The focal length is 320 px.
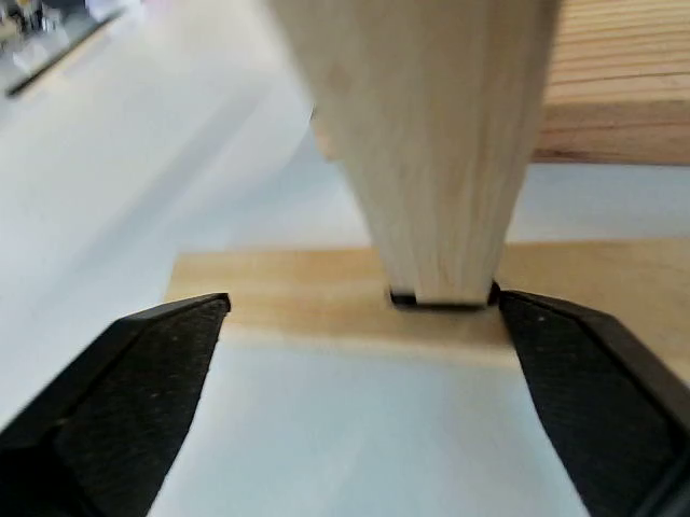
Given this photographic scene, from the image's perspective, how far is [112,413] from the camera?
0.057 m

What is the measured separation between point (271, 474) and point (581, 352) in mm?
96

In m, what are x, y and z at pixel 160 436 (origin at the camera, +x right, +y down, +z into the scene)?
(-0.040, 0.032, 0.066)

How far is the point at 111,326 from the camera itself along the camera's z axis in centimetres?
6.8

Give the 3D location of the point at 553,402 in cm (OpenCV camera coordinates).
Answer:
(4.4, 2.7, 7.3)

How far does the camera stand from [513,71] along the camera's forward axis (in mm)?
39

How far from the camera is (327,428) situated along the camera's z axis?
4.29 inches

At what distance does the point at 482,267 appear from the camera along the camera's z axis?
77 millimetres

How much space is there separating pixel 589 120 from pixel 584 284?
7.4 centimetres

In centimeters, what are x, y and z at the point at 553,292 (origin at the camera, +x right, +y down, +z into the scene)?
(5.7, 0.4, 9.4)

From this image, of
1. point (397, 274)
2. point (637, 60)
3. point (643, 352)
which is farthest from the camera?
point (637, 60)

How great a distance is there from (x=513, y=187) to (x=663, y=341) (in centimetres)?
6.9

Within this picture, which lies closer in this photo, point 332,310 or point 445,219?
point 445,219

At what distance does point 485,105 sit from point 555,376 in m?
0.060

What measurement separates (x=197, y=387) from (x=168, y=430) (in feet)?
0.041

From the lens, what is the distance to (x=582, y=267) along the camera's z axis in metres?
0.093

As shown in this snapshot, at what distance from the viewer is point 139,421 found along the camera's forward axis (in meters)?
0.062

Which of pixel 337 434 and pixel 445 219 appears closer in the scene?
pixel 445 219

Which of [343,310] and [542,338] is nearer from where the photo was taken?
[542,338]

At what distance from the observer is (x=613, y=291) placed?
89 millimetres

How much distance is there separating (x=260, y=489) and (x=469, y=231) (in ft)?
0.331

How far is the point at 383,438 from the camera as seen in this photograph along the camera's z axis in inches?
4.06

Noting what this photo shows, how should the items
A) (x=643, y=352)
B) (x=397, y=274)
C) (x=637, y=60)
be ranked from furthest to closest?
(x=637, y=60)
(x=397, y=274)
(x=643, y=352)
